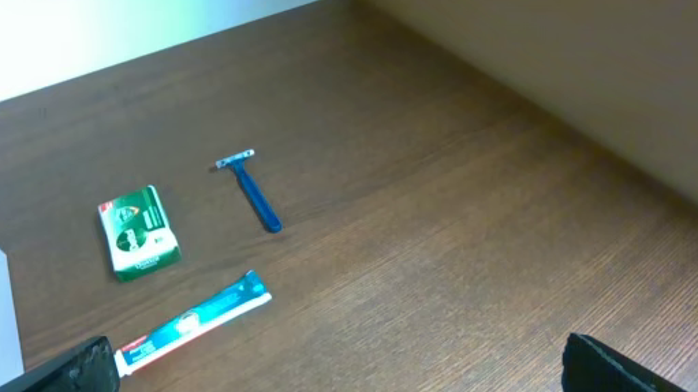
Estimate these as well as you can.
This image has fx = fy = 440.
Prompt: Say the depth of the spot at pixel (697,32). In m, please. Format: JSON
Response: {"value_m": 0.429}

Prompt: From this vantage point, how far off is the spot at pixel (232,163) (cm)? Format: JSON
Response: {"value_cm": 49.5}

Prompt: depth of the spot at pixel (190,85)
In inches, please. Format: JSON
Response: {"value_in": 23.9}

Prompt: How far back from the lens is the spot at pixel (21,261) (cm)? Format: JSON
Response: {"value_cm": 40.8}

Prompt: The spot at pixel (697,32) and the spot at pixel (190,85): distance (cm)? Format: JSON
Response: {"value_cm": 57.5}

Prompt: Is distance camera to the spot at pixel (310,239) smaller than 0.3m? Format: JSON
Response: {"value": false}

